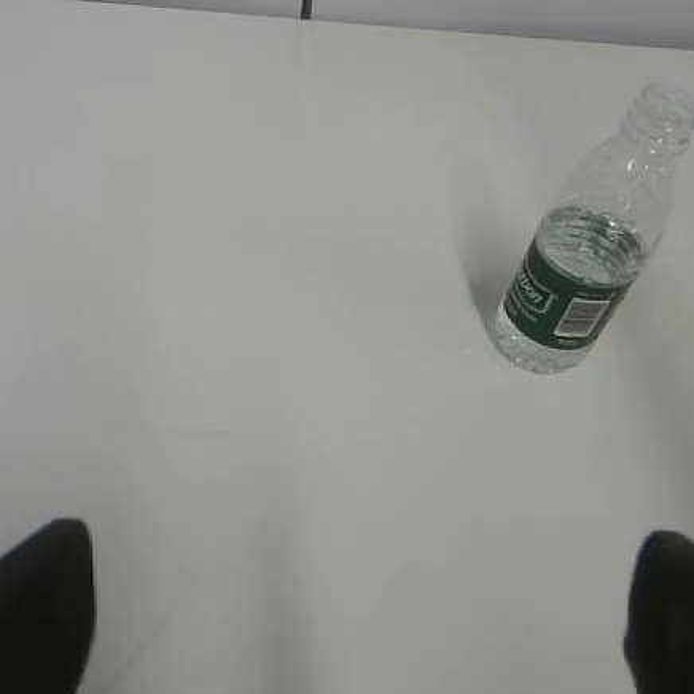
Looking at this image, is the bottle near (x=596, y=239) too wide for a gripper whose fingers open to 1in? yes
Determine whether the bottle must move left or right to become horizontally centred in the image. left
